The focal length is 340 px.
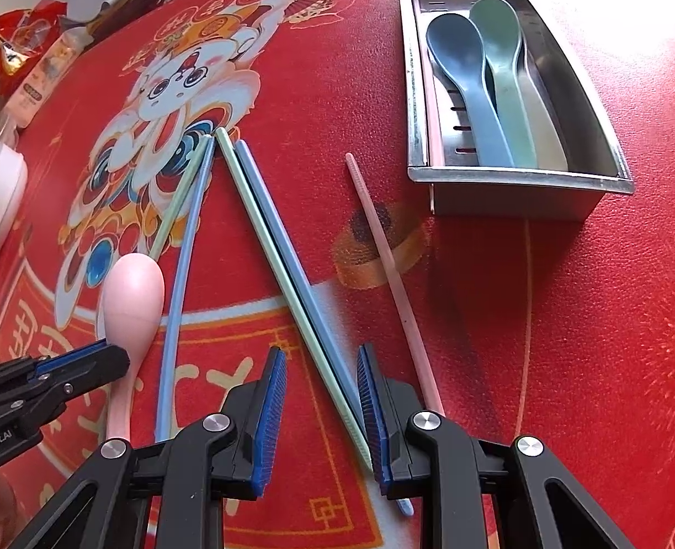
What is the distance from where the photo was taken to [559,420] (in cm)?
11.3

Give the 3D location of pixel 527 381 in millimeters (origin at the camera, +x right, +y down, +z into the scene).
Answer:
(80, 45, 122)

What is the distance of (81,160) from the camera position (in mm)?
289

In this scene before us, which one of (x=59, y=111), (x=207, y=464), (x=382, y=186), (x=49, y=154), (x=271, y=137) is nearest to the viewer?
(x=207, y=464)

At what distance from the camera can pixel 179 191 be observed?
0.211 meters

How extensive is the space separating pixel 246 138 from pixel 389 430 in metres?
0.201

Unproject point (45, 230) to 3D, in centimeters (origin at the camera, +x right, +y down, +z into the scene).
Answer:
(-31.9, -5.0, 27.0)

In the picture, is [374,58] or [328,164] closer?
[328,164]

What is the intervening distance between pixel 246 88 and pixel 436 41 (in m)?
0.148

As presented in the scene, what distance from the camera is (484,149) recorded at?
0.142 metres

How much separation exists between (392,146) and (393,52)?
0.095 meters

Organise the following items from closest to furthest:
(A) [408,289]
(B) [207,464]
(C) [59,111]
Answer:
(B) [207,464], (A) [408,289], (C) [59,111]

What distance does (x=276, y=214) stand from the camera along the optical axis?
0.579 feet

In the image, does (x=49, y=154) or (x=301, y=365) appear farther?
(x=49, y=154)

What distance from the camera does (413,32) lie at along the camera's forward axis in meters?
0.150

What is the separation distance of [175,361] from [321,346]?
86 millimetres

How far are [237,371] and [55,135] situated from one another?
51.2 cm

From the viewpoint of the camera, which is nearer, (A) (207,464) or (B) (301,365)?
(A) (207,464)

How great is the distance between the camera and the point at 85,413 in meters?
0.178

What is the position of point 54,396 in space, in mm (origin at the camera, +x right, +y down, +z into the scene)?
(-132, 58, 112)

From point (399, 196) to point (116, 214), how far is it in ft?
0.711

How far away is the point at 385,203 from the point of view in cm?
16.7

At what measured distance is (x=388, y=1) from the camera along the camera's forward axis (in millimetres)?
234
